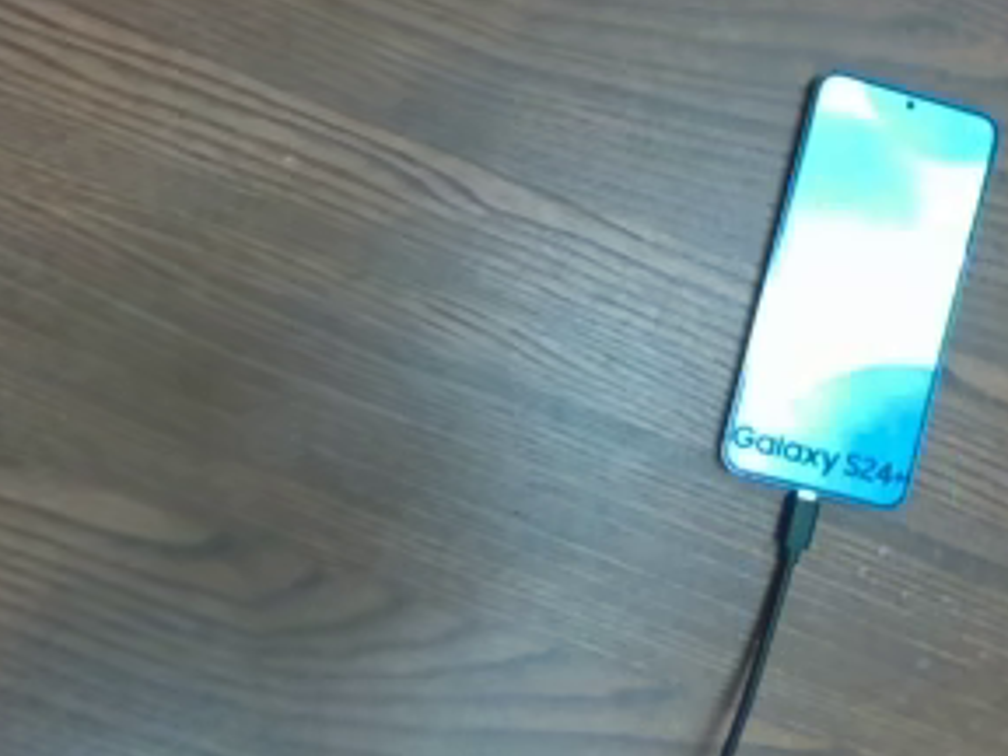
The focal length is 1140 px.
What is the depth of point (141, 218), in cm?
41.6
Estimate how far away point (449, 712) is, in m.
0.43
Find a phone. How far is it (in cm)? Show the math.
Location: (890, 152)
Endpoints: (809, 489), (909, 95)
Apparent size = √((909 − 809)² + (489 − 95)²) = 406 px
Real size ≈ 15.4 cm
Distance from the camera = focal length × real size ÷ apparent size = 1140 × 15.4 ÷ 406 = 43.2 cm
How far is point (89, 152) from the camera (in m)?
0.41
